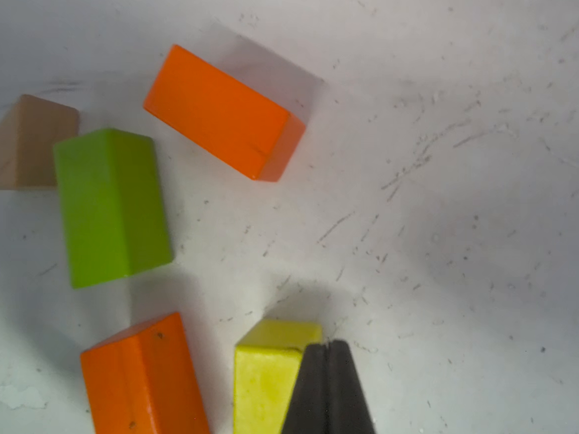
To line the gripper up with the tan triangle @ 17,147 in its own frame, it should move 14 centimetres to the left and 3 centimetres up.
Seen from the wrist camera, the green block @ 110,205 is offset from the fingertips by 9 centimetres to the left.
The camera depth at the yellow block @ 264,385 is 12 centimetres.
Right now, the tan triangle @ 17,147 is 16 centimetres from the gripper tips.
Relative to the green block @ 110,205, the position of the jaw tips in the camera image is lower.
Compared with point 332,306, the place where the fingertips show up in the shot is lower.
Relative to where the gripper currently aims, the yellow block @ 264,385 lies 2 centimetres to the left and 3 centimetres down.
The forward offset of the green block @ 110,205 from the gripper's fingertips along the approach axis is 6 centimetres.
